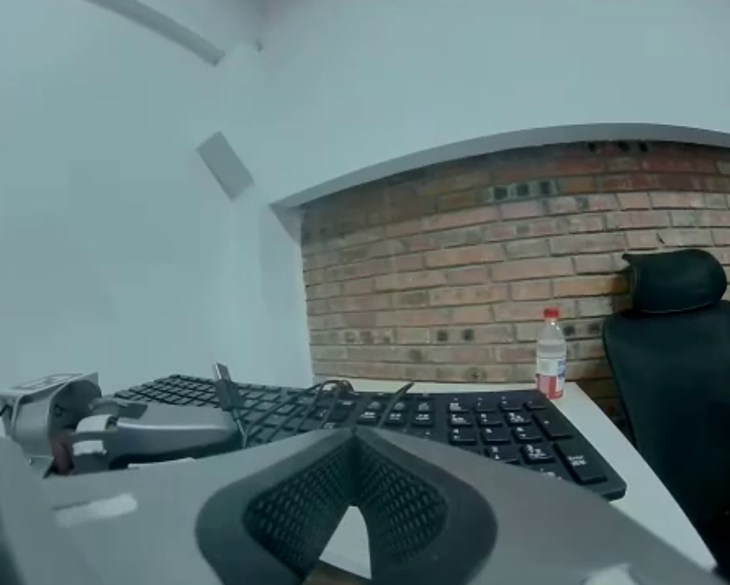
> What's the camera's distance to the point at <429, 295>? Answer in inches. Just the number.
31
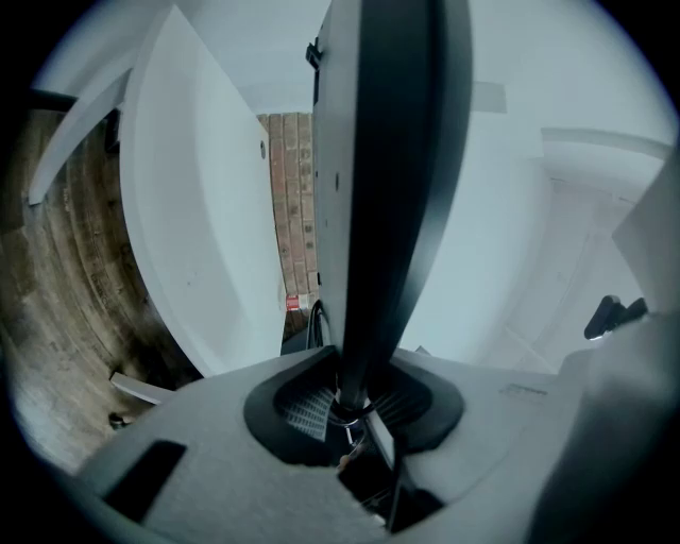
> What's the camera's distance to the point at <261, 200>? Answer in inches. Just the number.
20
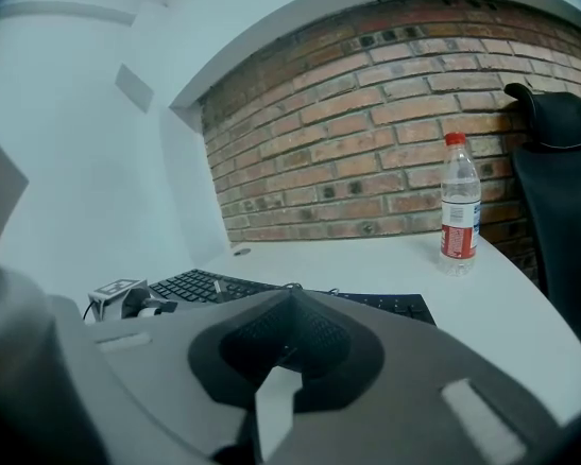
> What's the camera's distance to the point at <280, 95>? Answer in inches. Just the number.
16
